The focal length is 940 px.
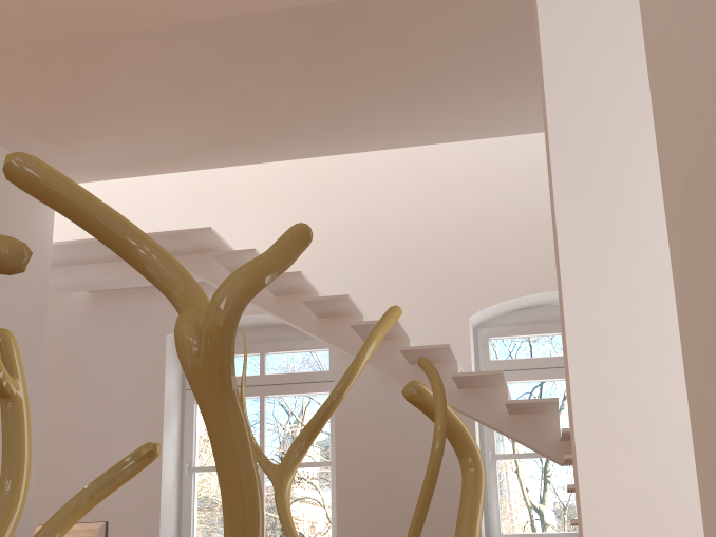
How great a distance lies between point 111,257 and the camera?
652 cm

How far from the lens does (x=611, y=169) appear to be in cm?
265

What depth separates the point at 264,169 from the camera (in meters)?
7.34

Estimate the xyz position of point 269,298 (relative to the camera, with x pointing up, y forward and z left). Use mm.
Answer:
(-200, 6289, 593)

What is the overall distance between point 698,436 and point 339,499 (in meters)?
6.27

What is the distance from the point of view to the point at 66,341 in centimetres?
726

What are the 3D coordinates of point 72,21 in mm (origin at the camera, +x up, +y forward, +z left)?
(964, 3666, 1115)

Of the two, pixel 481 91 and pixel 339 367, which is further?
pixel 339 367

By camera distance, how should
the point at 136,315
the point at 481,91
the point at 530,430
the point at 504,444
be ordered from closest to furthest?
the point at 481,91
the point at 530,430
the point at 136,315
the point at 504,444

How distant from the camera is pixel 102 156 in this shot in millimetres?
5814

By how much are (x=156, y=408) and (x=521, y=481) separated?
11.0 ft

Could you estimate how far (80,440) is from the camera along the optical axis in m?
6.99

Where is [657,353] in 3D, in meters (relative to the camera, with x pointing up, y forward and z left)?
(-0.23, 2.47, -0.79)

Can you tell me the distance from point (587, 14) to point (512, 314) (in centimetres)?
432

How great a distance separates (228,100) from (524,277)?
2609 millimetres

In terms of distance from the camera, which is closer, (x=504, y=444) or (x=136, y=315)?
(x=136, y=315)

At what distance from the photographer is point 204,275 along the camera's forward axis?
643 centimetres

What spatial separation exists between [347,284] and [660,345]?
178 inches

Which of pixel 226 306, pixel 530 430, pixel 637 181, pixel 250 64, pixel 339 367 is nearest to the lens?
pixel 226 306

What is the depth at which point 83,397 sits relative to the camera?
7087 millimetres

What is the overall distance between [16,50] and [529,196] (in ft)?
12.2

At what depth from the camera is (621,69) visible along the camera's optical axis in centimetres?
273

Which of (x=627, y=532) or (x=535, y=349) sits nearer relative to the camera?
(x=627, y=532)
